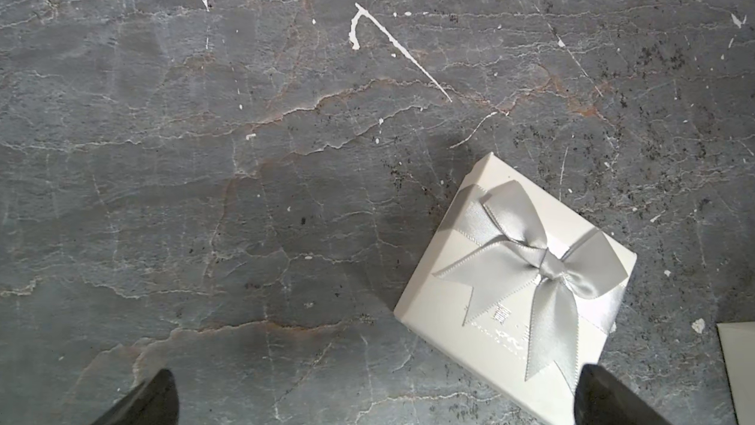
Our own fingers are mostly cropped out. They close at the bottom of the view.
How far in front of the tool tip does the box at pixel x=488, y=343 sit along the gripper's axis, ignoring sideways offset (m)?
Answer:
around 0.045 m
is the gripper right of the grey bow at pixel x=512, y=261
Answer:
no
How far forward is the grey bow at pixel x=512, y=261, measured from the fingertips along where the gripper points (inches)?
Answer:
around 2.5 in
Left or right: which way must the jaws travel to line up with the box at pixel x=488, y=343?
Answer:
right
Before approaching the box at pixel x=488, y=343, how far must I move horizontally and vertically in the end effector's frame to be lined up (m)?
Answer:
right by 0.042 m, down by 0.035 m
